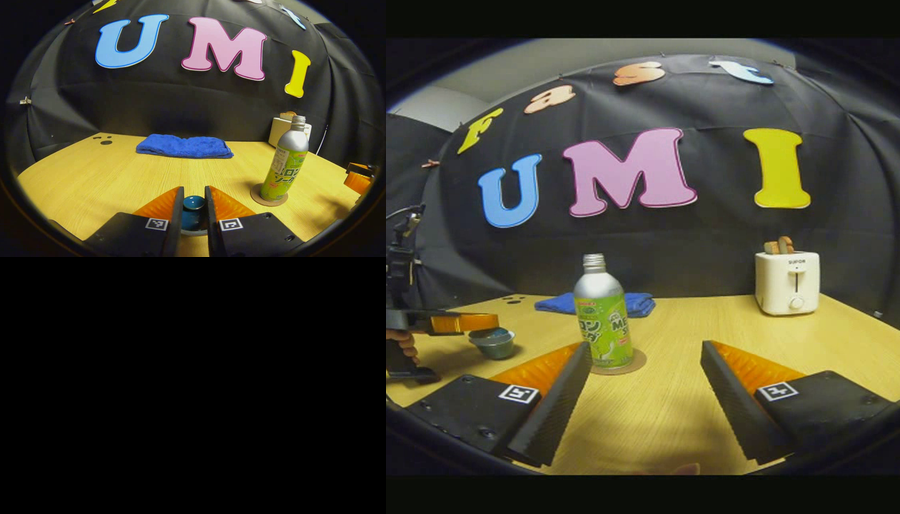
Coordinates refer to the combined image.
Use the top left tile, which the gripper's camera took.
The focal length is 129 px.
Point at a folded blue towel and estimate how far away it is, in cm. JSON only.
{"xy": [183, 147], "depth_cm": 47.2}
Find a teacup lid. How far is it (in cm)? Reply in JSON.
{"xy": [193, 203], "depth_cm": 11.0}
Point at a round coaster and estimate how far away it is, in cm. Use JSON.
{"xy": [271, 203], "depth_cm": 18.1}
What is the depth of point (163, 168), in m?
0.332
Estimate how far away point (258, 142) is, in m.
0.667
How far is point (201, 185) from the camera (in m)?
0.264
